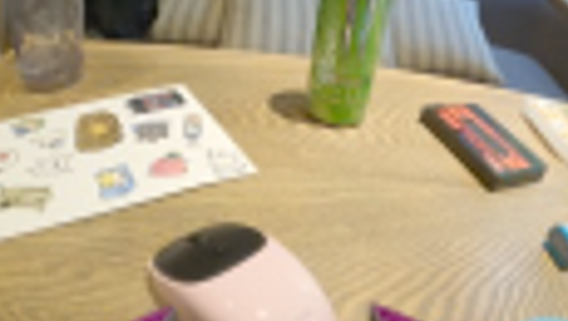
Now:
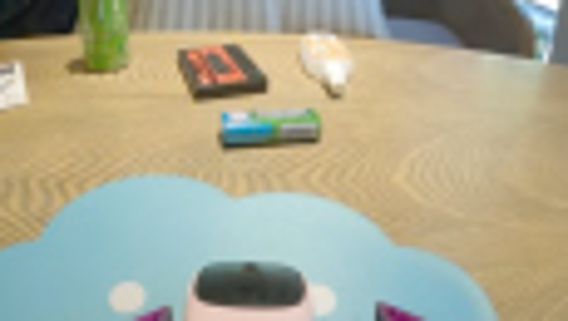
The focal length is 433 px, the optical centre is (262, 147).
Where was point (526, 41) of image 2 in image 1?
out of view
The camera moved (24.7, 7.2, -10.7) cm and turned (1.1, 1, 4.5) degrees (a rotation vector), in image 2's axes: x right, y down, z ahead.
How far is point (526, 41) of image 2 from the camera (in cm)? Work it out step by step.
Match in image 1: out of view, so can't triangulate
Depth ≈ 101.0 cm
